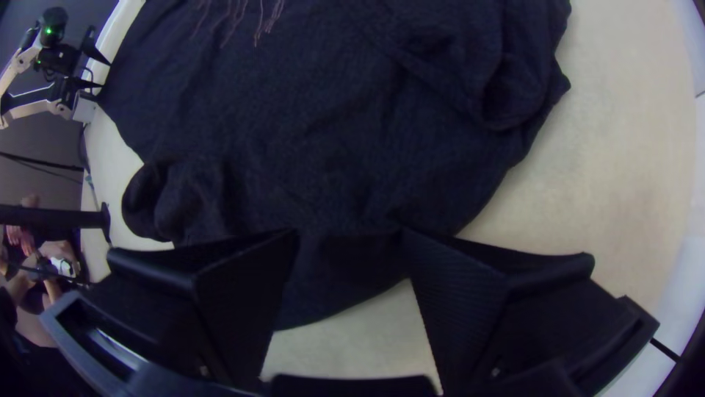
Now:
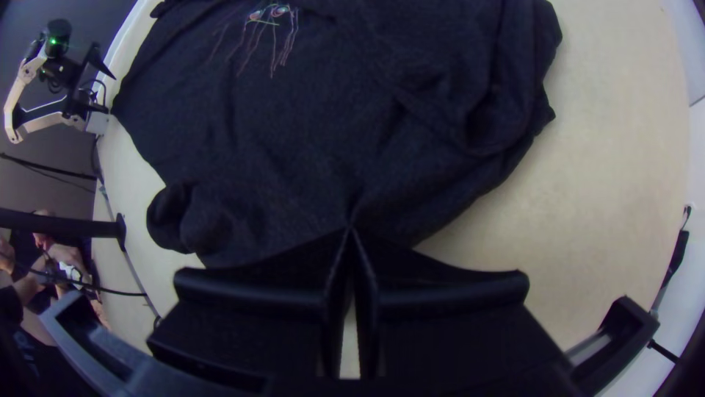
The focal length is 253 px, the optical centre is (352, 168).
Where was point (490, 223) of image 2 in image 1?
[502, 205]
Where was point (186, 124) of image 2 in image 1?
[167, 102]
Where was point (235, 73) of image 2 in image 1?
[219, 45]
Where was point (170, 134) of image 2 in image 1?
[151, 114]
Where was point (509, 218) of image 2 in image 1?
[522, 200]
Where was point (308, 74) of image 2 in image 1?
[295, 40]
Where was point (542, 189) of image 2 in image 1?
[557, 167]
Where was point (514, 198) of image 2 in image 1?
[528, 177]
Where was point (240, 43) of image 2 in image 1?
[225, 15]
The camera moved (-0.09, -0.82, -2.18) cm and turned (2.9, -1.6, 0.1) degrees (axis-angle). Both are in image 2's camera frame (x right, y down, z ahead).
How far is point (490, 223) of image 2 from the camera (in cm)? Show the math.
Same point in image 1: (502, 205)
Lens distortion: too large to triangulate
Depth ≈ 13.5 cm
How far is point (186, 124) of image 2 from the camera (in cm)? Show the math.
Same point in image 1: (167, 102)
Lens distortion: too large to triangulate
Depth ≈ 23.5 cm
